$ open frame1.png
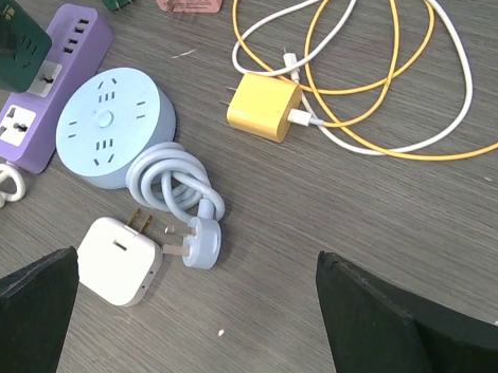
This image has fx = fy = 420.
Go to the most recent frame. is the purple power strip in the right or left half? Left
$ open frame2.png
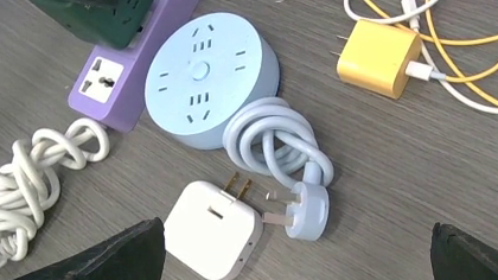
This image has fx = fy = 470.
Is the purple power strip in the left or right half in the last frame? Left
